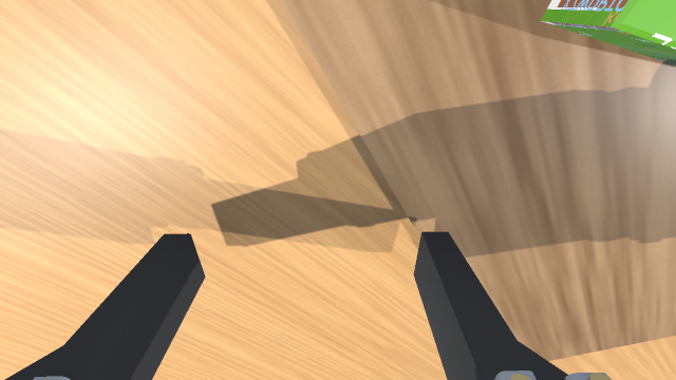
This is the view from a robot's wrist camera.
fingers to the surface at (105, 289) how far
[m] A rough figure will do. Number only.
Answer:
0.11
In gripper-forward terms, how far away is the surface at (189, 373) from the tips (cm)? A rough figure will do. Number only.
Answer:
2
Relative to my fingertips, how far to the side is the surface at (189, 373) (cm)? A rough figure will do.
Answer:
left by 8
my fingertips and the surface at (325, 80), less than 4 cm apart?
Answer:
No.
